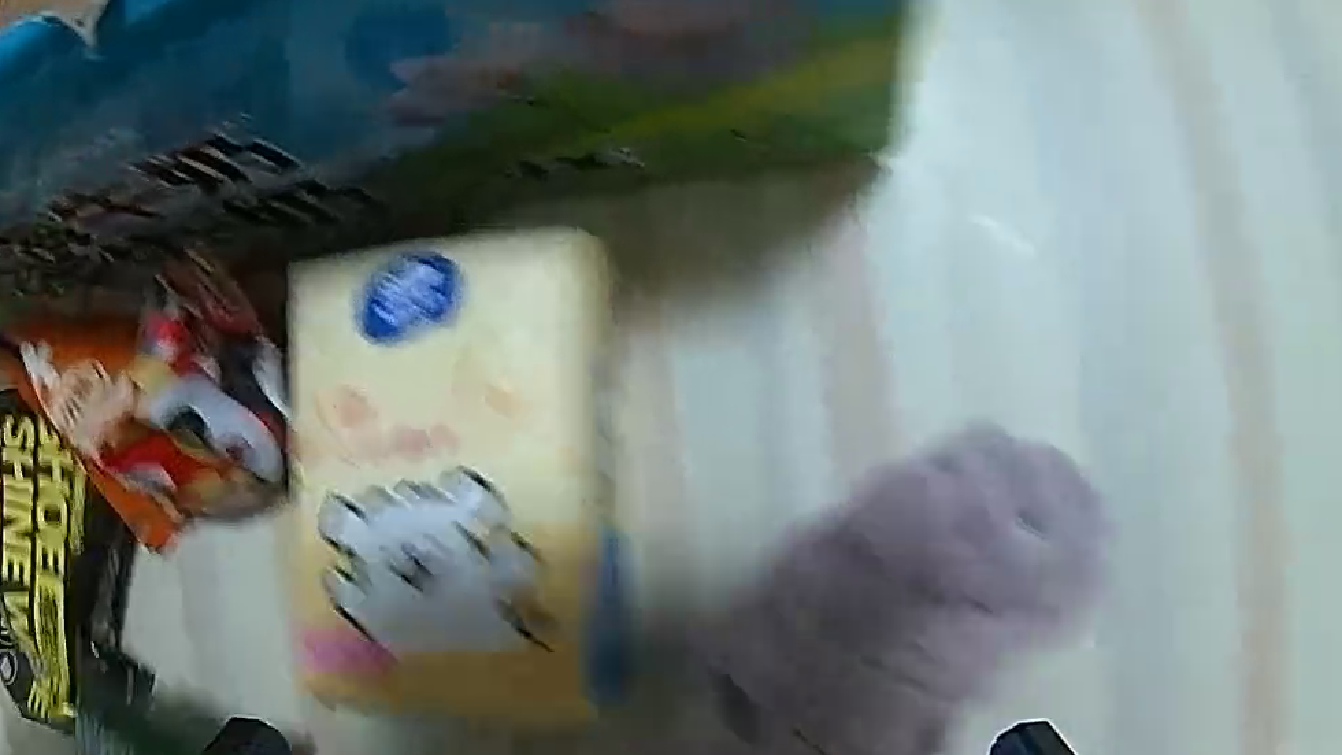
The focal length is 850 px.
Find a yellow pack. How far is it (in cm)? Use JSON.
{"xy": [451, 473], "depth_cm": 14.7}
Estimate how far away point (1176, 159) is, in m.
0.147
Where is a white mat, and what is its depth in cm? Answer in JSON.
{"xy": [1260, 243], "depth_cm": 14.3}
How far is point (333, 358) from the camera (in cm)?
15.0
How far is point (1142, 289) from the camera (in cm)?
15.1
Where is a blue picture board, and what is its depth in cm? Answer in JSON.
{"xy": [507, 8], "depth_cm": 9.3}
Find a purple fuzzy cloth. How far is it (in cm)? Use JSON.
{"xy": [918, 625], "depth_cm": 16.0}
